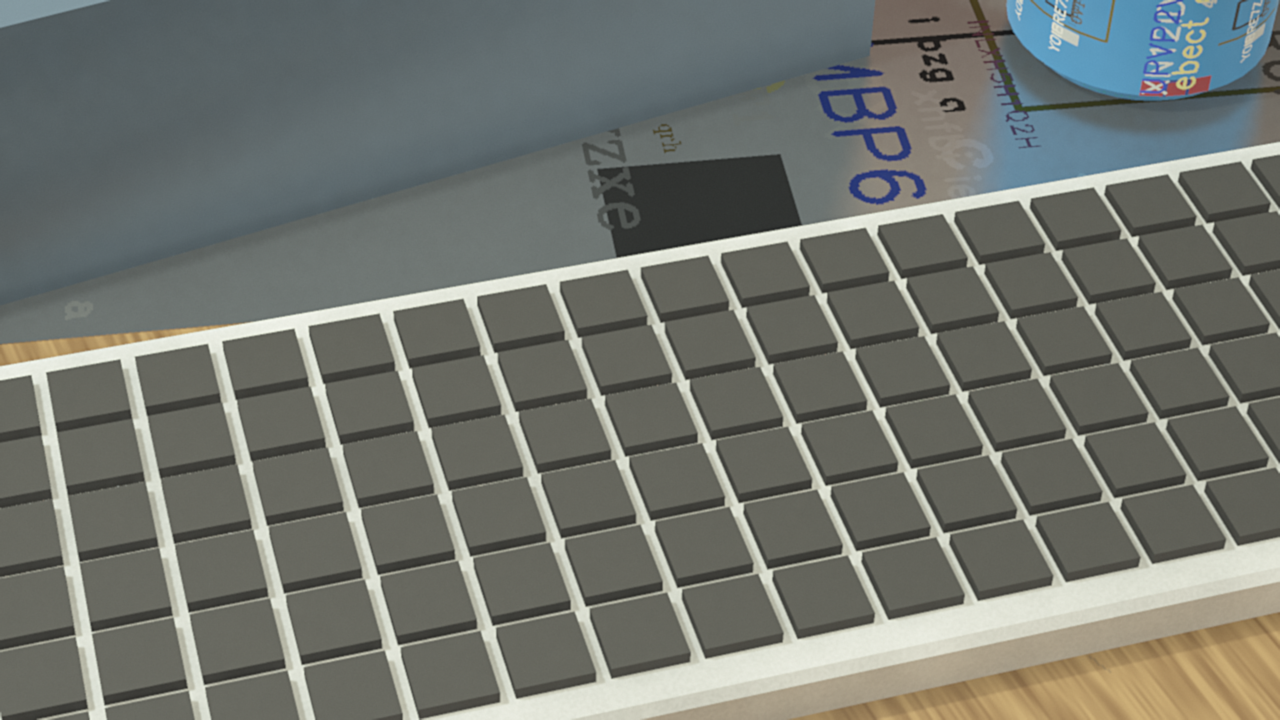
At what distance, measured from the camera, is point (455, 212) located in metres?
0.616

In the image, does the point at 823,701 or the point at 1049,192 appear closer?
the point at 823,701

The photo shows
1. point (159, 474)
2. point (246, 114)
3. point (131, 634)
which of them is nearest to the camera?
point (131, 634)

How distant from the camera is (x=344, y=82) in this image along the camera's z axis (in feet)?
1.945

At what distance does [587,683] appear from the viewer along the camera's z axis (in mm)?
493

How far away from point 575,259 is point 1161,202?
13.8 centimetres

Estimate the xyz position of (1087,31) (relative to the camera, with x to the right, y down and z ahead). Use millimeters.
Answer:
(112, -82, 639)

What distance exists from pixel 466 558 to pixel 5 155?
143mm

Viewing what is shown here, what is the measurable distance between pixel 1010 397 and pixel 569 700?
0.124 m

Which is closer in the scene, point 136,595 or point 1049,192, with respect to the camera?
point 136,595

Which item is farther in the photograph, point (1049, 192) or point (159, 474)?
point (1049, 192)

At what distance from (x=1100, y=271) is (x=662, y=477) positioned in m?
0.120

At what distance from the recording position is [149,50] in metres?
0.562

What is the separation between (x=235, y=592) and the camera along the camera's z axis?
1.656 ft

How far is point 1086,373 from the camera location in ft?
1.821

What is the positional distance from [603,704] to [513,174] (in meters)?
0.179

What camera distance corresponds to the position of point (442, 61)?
0.602 meters

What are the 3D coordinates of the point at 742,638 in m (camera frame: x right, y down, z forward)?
(0.020, 0.054, 0.499)

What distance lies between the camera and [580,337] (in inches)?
22.23

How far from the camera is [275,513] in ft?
1.707

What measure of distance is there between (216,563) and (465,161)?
0.152 meters

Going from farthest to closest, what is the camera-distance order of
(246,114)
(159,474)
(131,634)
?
(246,114), (159,474), (131,634)

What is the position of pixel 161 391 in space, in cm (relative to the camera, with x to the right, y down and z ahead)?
(-10.2, 0.7, 54.5)
